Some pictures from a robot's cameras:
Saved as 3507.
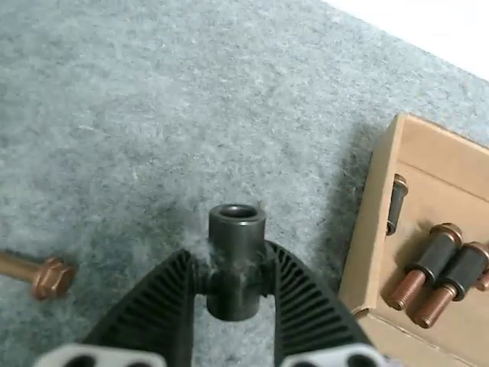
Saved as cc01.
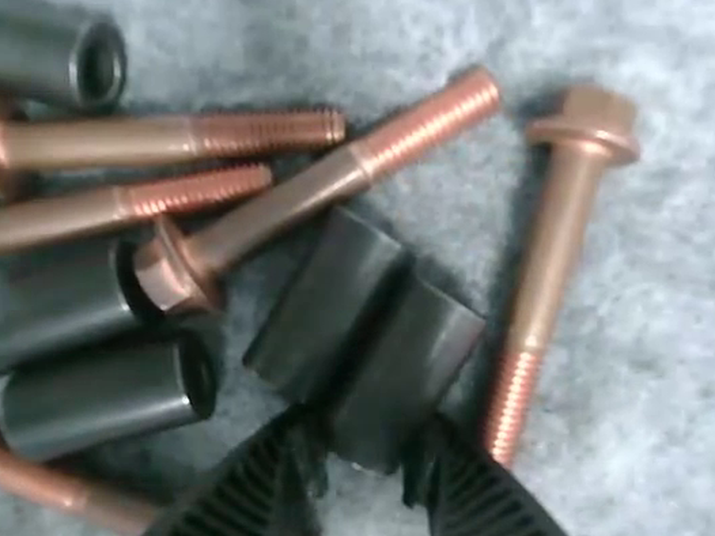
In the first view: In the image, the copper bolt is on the right.
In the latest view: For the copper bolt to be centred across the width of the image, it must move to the left.
